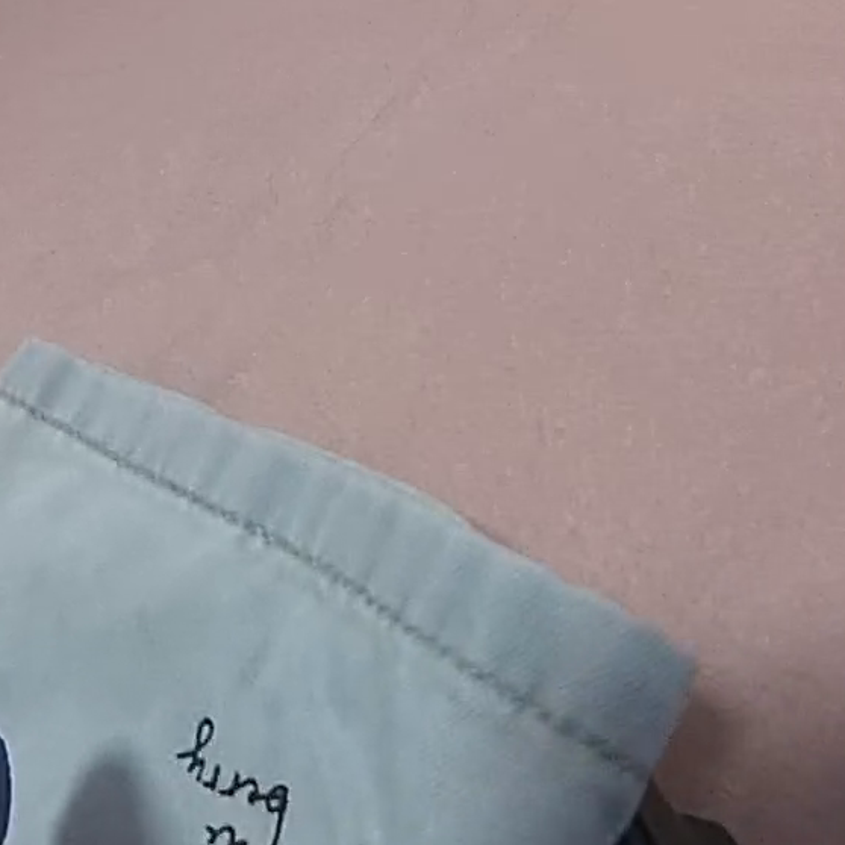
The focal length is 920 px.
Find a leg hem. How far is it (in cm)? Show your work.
Pixel: (333, 550)
Edge pixels: (319, 582), (380, 476)
Size in pixels = √((380 - 319)² + (582 - 476)²) = 122 px
Real size ≈ 1.7 cm
Depth = focal length · real size / size in pixels = 920 · 1.7 / 122 = 12.8 cm
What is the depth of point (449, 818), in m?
0.103
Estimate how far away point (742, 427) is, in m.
0.123
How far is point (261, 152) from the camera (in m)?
0.223
